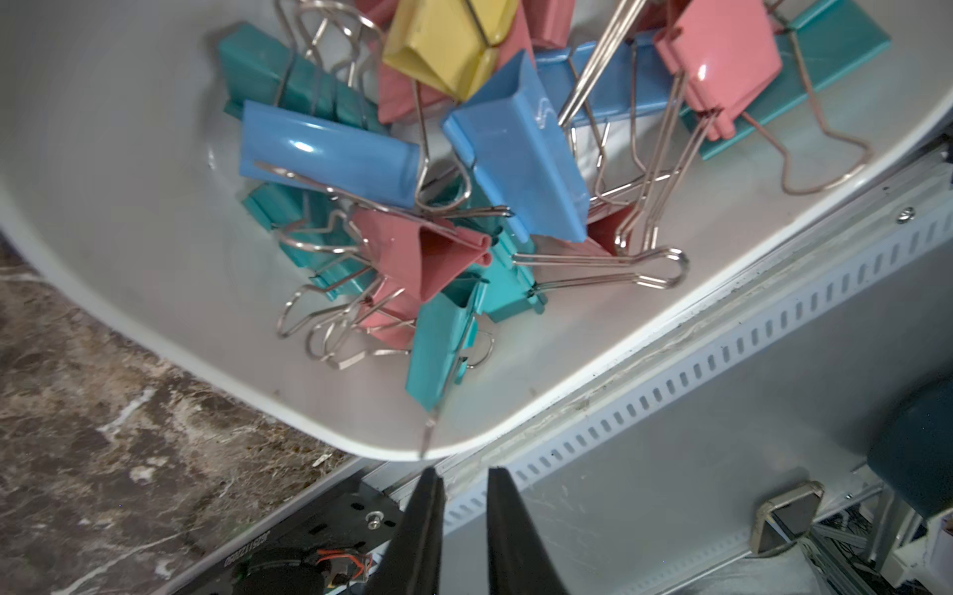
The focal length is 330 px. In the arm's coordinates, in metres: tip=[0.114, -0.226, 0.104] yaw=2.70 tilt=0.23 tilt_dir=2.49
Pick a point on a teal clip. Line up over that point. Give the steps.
Teal clip: pixel (441, 339)
Spot straight below the gripper: (440, 375)
Gap right in the picture ≈ 0.002 m
Gap up in the picture ≈ 0.013 m
Picture right, in the arm's axes = (cos(yaw), sin(yaw)) = (cos(2.70), sin(2.70)) = (-0.904, 0.427)
Picture up, in the arm's axes = (-sin(yaw), cos(yaw)) = (-0.427, -0.904)
Move = gap right × picture right + gap up × picture up = 0.002 × (-0.904, 0.427) + 0.013 × (-0.427, -0.904) = (-0.007, -0.011) m
Goal = tip + move = (0.114, -0.226) + (-0.007, -0.011) = (0.107, -0.237) m
Length of the move = √((-0.007)² + (-0.011)²) = 0.013 m
Already lined up (within 0.02 m)? 0.013 < 0.02, so yes
